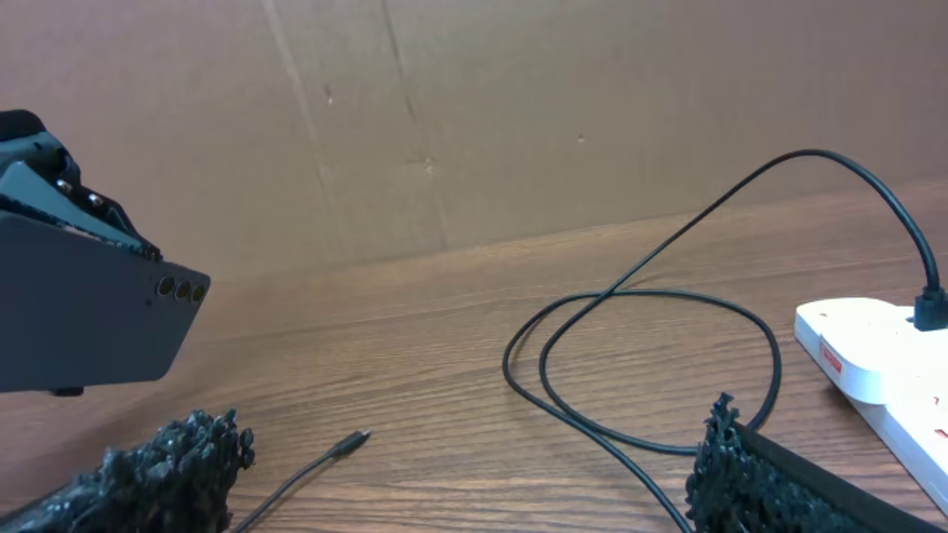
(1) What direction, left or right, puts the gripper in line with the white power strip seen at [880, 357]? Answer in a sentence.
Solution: Pretty sure it's right.
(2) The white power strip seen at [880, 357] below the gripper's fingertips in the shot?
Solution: No.
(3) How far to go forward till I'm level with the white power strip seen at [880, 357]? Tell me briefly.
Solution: Around 14.3cm to go.
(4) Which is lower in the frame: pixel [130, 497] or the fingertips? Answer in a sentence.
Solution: In the frame, pixel [130, 497] appears lower than the fingertips.
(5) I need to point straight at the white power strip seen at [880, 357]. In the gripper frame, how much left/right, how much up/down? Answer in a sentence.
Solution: Go 22.1cm to the right and 8.1cm down.
